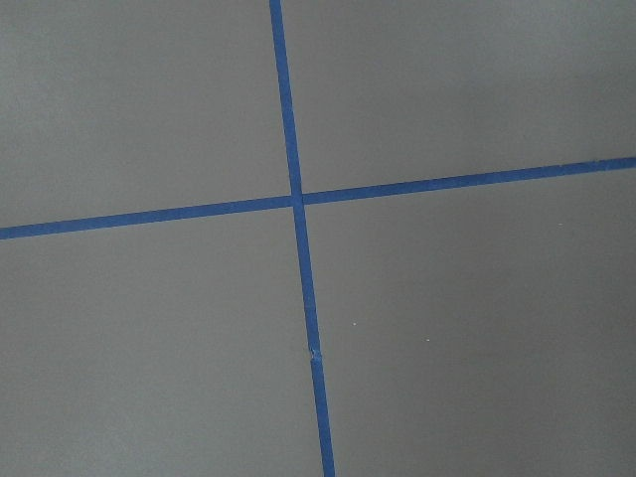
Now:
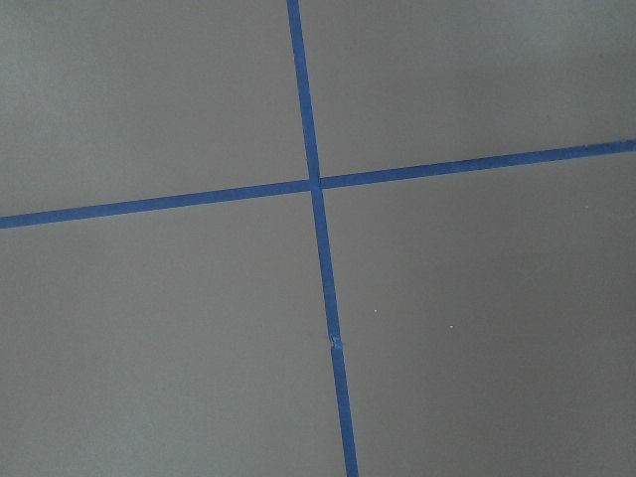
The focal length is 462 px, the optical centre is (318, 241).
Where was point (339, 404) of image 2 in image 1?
[318, 415]
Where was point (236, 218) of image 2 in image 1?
[219, 232]
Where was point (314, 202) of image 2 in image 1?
[296, 217]
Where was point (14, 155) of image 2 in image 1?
[1, 169]
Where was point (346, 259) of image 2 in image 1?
[326, 274]
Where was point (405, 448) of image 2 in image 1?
[383, 458]
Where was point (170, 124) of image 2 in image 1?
[155, 140]
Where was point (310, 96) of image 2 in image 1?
[293, 114]
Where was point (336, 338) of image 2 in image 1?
[316, 350]
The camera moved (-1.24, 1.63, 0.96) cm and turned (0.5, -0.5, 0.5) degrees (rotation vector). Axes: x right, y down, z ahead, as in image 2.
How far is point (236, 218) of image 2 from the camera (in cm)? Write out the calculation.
Same point in image 1: (219, 232)
Lens distortion: small
With the camera's turn undone = (219, 232) rotated by (-0.5, 0.5, -0.5) degrees = (223, 237)
Parallax in y = 237 − 218 = 19 px
Pixels from centre = 237 − 241 = -4 px
Depth = (focal length × move down − pixels from centre × move ahead) / parallax = (462 × 1.63 − (-4) × 0.96) / 19 = (753.06 − (-3.84)) / 19 = 756.9 / 19 = 39.8 cm
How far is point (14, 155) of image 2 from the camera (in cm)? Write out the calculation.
Same point in image 1: (1, 169)
Lens distortion: small
With the camera's turn undone = (1, 169) rotated by (-0.5, 0.5, -0.5) degrees = (7, 176)
Parallax in y = 176 − 155 = 21 px
Pixels from centre = 176 − 241 = -65 px
Depth = (focal length × move down − pixels from centre × move ahead) / parallax = (462 × 1.63 − (-65) × 0.96) / 21 = (753.06 − (-62.4)) / 21 = 815.46 / 21 = 38.8 cm
